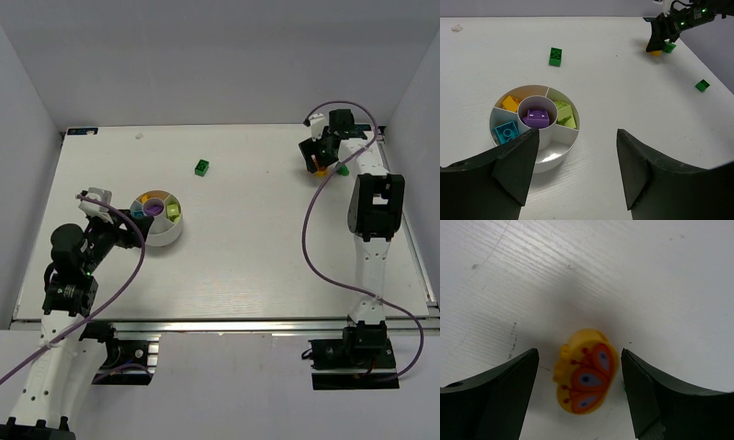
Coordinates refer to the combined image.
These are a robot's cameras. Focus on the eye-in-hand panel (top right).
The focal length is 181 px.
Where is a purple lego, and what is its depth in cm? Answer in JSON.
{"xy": [537, 117], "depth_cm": 27.5}
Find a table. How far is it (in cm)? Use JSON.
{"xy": [596, 92], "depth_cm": 49.4}
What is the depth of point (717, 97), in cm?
62.8
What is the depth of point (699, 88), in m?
0.621
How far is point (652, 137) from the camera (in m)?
0.462
